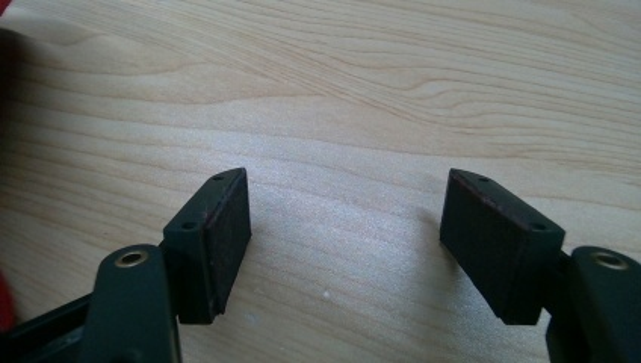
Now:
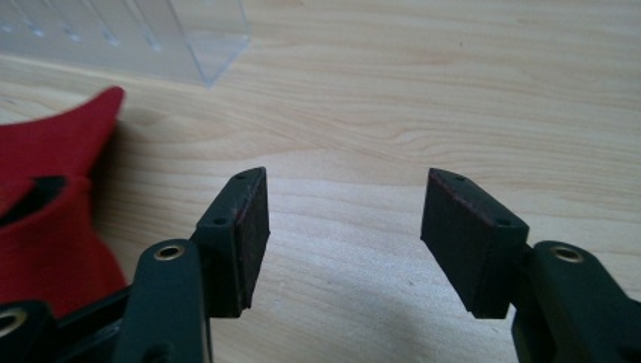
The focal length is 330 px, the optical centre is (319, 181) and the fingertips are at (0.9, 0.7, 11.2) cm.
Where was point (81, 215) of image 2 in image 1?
out of view
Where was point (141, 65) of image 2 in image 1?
out of view
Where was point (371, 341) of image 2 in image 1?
out of view
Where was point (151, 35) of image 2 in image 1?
out of view
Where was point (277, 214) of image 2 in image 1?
[252, 185]
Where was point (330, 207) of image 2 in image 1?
[327, 180]
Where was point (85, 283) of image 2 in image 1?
out of view
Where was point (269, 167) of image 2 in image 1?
[243, 116]
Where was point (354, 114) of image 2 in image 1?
[360, 52]
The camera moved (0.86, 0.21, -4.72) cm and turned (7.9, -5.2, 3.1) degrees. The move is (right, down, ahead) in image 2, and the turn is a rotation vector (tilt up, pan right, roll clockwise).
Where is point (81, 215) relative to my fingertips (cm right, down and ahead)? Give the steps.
In image 1: out of view, so can't triangulate
Depth by eye ≈ 13.7 cm
Right of the camera = (x - centre x) · depth / focal length = (81 - 319) · 13.7 / 330 = -9.9 cm
Down from the camera = (y - centre y) · depth / focal length = (215 - 181) · 13.7 / 330 = 1.4 cm
Offset = (right, down, depth) - fingertips = (-9.9, 1.4, 13.7) - (0.9, 0.7, 11.2) = (-10.8, 0.7, 2.5) cm
Between the fingers? no
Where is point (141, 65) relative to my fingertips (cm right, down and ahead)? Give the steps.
In image 1: out of view, so can't triangulate
Depth by eye ≈ 23.9 cm
Right of the camera ≈ -13.1 cm
Down from the camera ≈ -8.4 cm
Offset = (right, down, depth) - fingertips = (-13.1, -8.4, 23.9) - (0.9, 0.7, 11.2) = (-14.0, -9.1, 12.7) cm
Between the fingers? no
